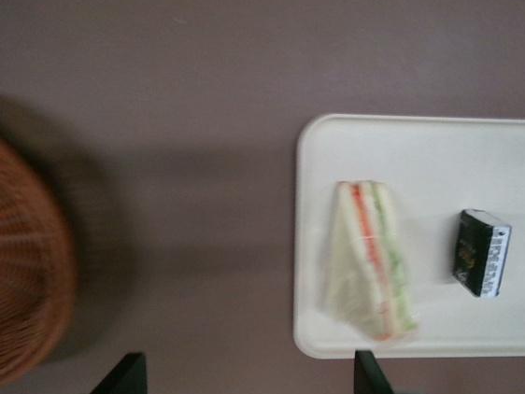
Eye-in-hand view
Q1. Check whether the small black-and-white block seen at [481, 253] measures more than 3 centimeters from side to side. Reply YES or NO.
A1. YES

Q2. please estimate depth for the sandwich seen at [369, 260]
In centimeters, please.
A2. Around 32.3 centimeters

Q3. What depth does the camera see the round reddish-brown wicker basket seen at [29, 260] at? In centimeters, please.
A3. Around 35.5 centimeters

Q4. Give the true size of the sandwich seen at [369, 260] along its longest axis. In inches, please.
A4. Around 6.0 inches

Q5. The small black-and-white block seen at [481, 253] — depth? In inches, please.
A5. Around 13.6 inches

